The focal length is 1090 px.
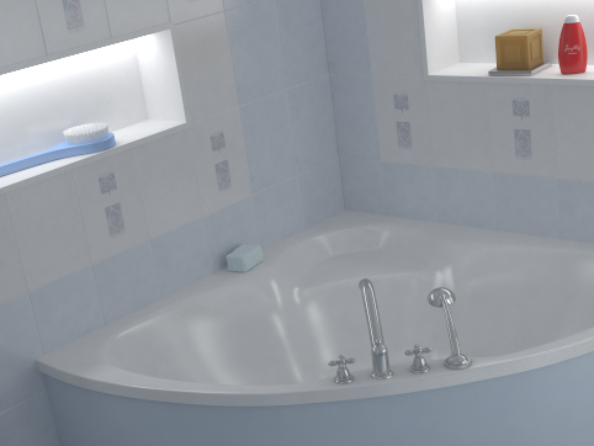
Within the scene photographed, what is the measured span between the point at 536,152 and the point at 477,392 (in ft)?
3.61

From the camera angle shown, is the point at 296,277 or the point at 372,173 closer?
the point at 296,277

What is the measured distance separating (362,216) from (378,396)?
1482 mm

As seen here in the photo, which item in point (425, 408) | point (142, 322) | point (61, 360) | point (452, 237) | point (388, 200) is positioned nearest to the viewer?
point (425, 408)

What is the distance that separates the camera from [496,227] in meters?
3.99

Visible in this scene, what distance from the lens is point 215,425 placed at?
307 cm

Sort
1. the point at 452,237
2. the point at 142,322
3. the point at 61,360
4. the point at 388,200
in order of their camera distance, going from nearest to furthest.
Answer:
the point at 61,360 → the point at 142,322 → the point at 452,237 → the point at 388,200

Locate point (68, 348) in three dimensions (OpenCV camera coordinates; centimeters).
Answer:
(-73, 40, 347)

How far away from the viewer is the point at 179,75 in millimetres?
3726

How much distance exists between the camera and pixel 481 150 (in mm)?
3936

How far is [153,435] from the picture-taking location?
3179mm

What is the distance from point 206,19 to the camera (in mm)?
3796

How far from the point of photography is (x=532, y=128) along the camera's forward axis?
3766mm

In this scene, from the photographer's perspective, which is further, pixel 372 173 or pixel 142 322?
pixel 372 173

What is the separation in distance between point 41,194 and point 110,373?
0.60m

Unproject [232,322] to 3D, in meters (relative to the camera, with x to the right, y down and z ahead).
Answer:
(-0.23, 0.35, 3.80)

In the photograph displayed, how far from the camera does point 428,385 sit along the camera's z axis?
2.96m

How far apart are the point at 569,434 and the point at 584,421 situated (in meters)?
0.06

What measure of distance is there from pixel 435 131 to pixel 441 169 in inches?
5.6

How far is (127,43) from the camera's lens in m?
3.80

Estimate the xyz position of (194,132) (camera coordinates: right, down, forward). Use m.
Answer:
(-0.36, -0.31, 3.81)

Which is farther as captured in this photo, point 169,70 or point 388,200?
point 388,200

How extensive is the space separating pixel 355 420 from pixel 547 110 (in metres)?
1.34
